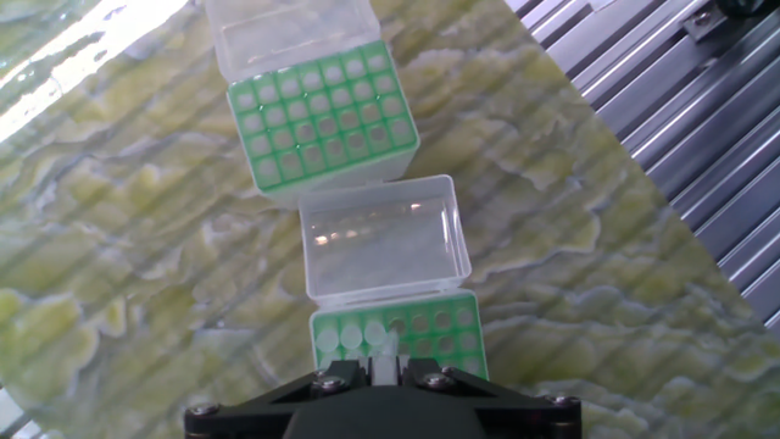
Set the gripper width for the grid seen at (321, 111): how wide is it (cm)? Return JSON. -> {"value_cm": 8.5}
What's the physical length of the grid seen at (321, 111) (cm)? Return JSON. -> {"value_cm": 12.1}
